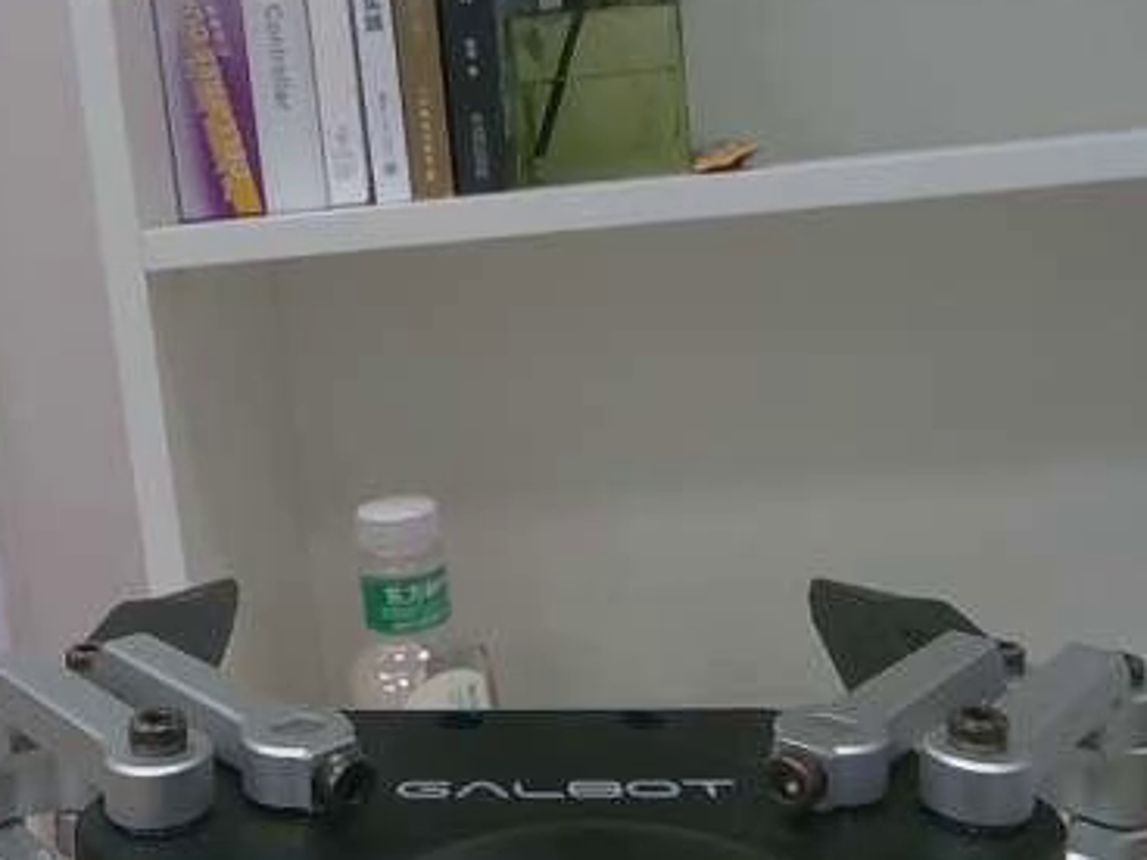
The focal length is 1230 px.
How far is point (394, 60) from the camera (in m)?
0.573
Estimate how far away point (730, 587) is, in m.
0.787
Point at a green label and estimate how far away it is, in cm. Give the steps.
Position in the image: (400, 602)
Opposite edges: (366, 606), (447, 599)
Apparent size = √((447 - 366)² + (606 - 599)²) = 81 px
Physical size ≈ 3.8 cm
Distance from the camera = focal length · physical size / apparent size = 1230 · 3.8 / 81 = 57.7 cm
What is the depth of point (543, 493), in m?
0.789
